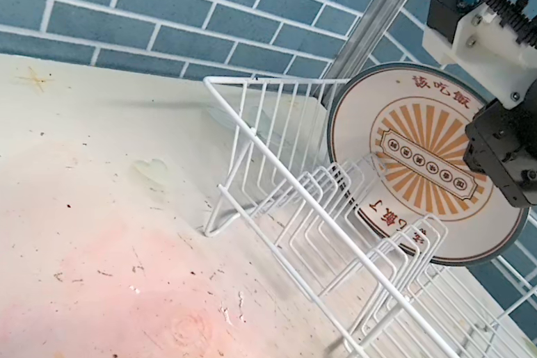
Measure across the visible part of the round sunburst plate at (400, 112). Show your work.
Real size ≈ 19.3 cm
Opposite edges: (381, 65), (461, 264)
Size in pixels = √((461 − 381)² + (264 − 65)²) = 214 px
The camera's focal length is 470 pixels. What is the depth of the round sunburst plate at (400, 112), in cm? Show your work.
Distance = focal length × real size ÷ size in pixels = 470 × 19.3 ÷ 214 = 42.4 cm
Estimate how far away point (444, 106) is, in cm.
42.5
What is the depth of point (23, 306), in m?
0.282
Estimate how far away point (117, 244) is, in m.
0.352
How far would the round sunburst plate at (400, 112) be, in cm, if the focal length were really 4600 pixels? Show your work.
Distance = focal length × real size ÷ size in pixels = 4600 × 19.3 ÷ 214 = 414.9 cm
